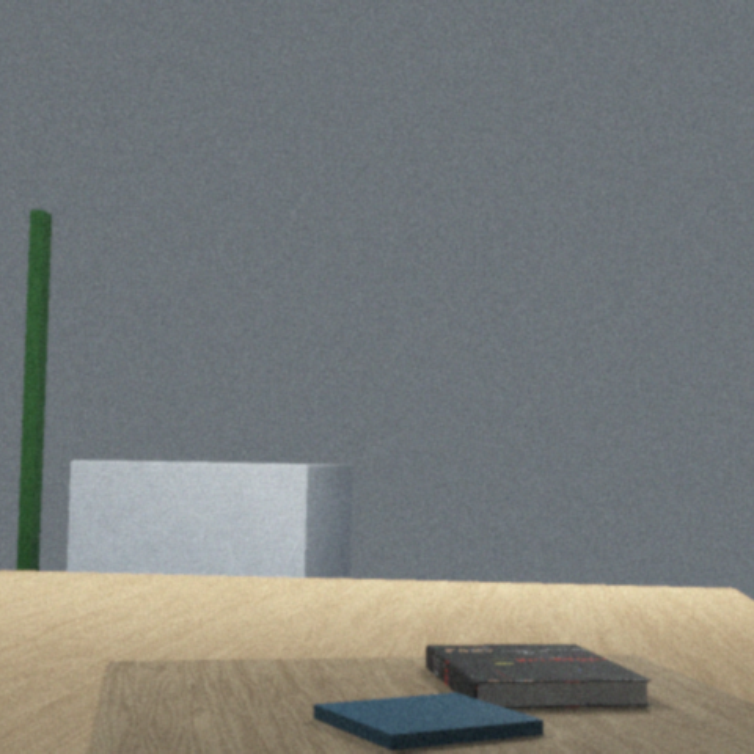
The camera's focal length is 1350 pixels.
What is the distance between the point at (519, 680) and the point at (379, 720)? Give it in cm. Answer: 12.8
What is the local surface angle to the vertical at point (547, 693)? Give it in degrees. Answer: 0
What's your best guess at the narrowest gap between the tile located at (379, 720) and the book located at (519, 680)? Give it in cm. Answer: 0.6
